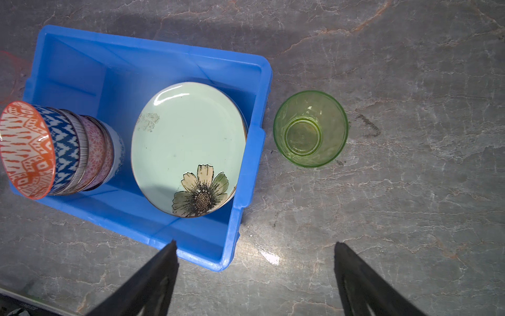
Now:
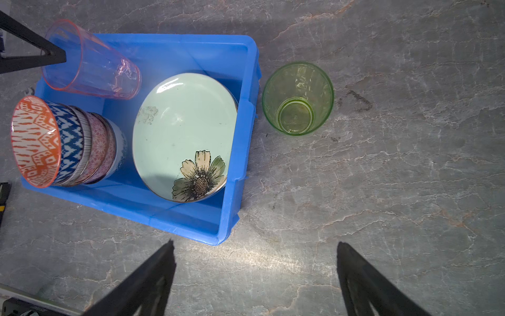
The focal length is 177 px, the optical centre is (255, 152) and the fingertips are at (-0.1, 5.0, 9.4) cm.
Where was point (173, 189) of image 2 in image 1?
[173, 202]
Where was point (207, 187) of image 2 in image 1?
[209, 203]
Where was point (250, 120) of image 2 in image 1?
[260, 146]
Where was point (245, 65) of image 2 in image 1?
[257, 85]
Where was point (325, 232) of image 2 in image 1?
[323, 253]
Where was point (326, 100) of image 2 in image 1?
[337, 127]
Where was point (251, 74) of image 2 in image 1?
[264, 98]
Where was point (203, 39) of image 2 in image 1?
[214, 53]
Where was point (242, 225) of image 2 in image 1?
[241, 240]
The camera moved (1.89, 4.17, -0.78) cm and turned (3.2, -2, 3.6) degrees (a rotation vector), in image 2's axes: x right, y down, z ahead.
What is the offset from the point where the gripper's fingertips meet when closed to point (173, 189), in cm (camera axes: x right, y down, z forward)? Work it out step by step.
In image 1: (173, 202)
Lens distortion: small
With the camera's turn undone = (173, 202) rotated by (-3.2, 2, -3.6) degrees = (183, 217)
Shift in y = 217 - 189 = 28 px
Pixels from centre = 217 - 152 = 65 px
Depth = (focal length × move down - pixels from centre × move ahead) / shift = (177 × 4.17 - 65 × (-0.78)) / 28 = (738.09 - (-50.7)) / 28 = 788.79 / 28 = 28.2 cm
Right of the camera ≈ -13.1 cm
Down from the camera ≈ 5.6 cm
From the fingertips = (right, down, depth) - fingertips = (-13.1, 5.6, 28.2) - (-0.1, 5.0, 9.4) = (-13.0, 0.6, 18.8) cm
Between the fingers? no
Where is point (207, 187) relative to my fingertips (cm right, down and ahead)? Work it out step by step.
In image 1: (209, 203)
Lens distortion: small
With the camera's turn undone = (209, 203) rotated by (-3.2, 2, -3.6) degrees = (218, 216)
Shift in y = 216 - 187 = 29 px
Pixels from centre = 216 - 152 = 64 px
Depth = (focal length × move down - pixels from centre × move ahead) / shift = (177 × 4.17 - 64 × (-0.78)) / 29 = (738.09 - (-49.92)) / 29 = 788.01 / 29 = 27.2 cm
Right of the camera ≈ -7.4 cm
Down from the camera ≈ 5.0 cm
From the fingertips = (right, down, depth) - fingertips = (-7.4, 5.0, 27.2) - (-0.1, 5.0, 9.4) = (-7.3, 0.0, 17.8) cm
Between the fingers? no
